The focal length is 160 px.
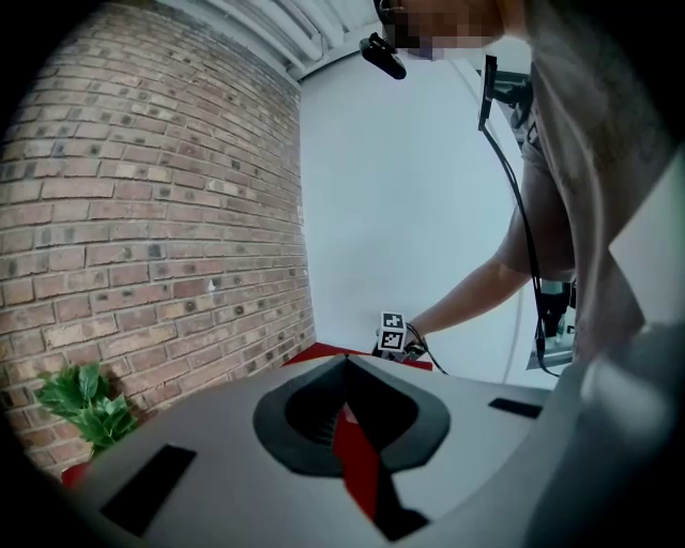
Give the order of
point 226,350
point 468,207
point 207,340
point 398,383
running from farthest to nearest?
point 468,207, point 226,350, point 207,340, point 398,383

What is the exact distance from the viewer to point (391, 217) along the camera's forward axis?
696 mm

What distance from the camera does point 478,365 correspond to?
1.852 feet

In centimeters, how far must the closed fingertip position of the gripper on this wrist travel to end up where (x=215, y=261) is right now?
58.6

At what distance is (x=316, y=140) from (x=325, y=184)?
1.084ft

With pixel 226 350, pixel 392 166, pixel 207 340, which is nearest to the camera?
pixel 207 340

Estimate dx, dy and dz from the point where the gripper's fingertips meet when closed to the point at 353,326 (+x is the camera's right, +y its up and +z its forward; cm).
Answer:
(6.3, -22.4, 73.4)

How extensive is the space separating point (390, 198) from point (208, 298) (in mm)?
831

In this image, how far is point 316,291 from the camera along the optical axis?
0.926 meters

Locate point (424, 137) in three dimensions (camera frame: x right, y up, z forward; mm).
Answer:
(391, 646, 568)

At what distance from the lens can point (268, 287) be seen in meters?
0.683

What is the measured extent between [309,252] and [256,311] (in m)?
0.447

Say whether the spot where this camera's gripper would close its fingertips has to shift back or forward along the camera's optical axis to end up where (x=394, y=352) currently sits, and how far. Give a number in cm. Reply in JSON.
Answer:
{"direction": "forward", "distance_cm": 29.2}

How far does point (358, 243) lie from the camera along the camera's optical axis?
782 mm

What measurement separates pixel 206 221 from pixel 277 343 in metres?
0.594

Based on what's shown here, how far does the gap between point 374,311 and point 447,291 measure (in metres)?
0.355

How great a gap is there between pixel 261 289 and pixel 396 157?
0.862m

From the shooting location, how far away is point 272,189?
700 mm

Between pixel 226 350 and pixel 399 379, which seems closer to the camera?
pixel 399 379

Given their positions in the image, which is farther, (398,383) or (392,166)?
(392,166)

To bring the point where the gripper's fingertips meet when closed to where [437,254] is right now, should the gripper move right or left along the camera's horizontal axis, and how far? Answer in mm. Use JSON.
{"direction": "right", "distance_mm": 403}

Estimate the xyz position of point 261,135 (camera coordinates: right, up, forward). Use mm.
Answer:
(-393, 701, 609)

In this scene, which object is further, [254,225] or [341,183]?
[341,183]

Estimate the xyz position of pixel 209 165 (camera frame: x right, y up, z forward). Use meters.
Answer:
(-0.478, 0.402, 0.423)

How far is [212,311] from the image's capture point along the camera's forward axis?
460mm

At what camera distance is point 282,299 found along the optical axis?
0.751 meters

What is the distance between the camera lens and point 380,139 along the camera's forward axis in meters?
0.659
